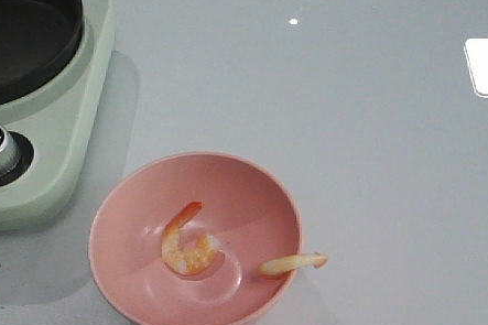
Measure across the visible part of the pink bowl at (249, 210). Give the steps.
Actual size ≈ 12.8 cm
Edge pixels: (127, 176), (262, 311)
Size in pixels = √((262 - 127)² + (311 - 176)²) = 191 px
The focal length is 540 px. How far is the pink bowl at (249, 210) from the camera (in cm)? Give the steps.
Depth = focal length · actual size / size in pixels = 540 · 12.8 / 191 = 36.2 cm
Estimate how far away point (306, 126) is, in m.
0.464
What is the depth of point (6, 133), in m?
0.364
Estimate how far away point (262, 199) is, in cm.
37.8
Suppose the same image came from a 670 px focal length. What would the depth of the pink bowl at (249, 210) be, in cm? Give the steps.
Depth = focal length · actual size / size in pixels = 670 · 12.8 / 191 = 44.9 cm
